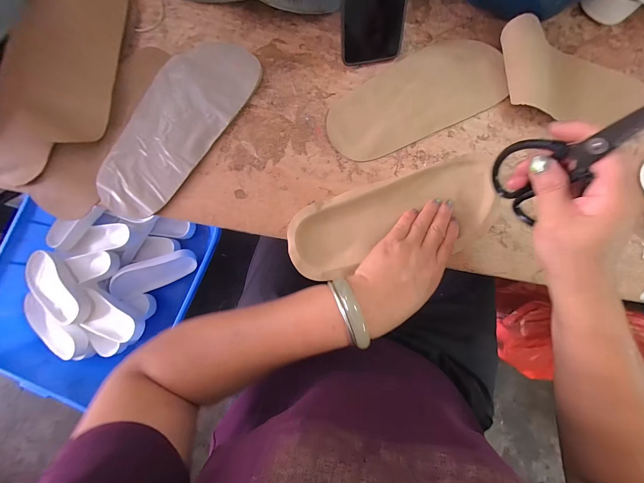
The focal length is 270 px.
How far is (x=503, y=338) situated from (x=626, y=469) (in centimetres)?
71.9

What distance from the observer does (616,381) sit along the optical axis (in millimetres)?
234

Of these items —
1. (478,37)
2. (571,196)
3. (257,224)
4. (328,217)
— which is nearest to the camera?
(571,196)

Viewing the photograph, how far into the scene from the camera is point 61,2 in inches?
14.24

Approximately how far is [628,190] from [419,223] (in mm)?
300

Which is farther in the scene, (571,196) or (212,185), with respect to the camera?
(212,185)

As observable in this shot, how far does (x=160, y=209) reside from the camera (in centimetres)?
33.5

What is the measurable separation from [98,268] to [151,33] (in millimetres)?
657

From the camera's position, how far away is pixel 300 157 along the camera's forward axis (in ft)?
1.16

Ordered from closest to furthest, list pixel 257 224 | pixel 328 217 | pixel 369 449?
pixel 369 449 < pixel 328 217 < pixel 257 224

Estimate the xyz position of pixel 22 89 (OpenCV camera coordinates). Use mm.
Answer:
(-358, -181, 326)

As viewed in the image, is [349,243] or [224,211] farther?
[224,211]

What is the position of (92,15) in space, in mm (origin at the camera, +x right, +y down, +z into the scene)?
(-303, -299, 361)

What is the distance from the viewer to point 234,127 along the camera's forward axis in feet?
1.16

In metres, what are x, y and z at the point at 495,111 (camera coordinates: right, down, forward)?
(0.231, -0.173, 0.363)

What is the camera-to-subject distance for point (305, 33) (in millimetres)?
372

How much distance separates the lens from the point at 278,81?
36.4 cm

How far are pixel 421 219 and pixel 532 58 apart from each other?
266 millimetres

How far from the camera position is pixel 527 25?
343mm

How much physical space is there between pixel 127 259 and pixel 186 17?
68.7cm

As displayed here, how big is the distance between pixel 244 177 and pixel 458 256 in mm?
285

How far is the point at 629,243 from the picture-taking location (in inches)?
13.76

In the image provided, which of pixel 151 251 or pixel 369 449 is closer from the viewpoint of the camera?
pixel 369 449
